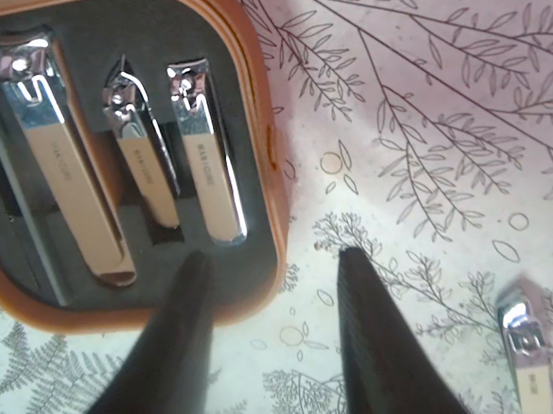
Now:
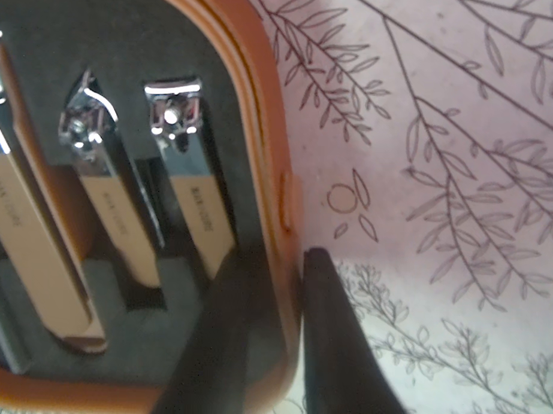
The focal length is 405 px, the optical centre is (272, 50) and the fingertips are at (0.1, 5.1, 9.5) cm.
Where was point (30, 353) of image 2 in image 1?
[72, 290]
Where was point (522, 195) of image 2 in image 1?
[459, 153]
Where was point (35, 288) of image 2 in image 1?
[79, 233]
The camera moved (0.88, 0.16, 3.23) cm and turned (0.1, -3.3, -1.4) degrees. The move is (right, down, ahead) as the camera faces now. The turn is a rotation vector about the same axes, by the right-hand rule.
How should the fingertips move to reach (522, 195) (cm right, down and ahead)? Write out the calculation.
In image 1: (459, 153)
Lens distortion: small
Without the rotation = (459, 153) rotated by (-0.1, 3.3, 1.4) degrees = (486, 162)
Shift in x = 486 - 522 = -36 px
Pixels from centre = 486 - 272 = 214 px
Depth = (focal length * move right - pixels from centre * move ahead) / shift = (405 * 0.88 - 214 * 3.23) / (-36) = (356.4 - 691.22) / (-36) = -334.82 / (-36) = 9.3 cm
Right of the camera ~ 5.8 cm
Down from the camera ~ 3.1 cm
Offset = (right, down, depth) - fingertips = (5.8, 3.1, 9.3) - (0.1, 5.1, 9.5) = (5.7, -2.0, -0.2) cm
Between the fingers? no
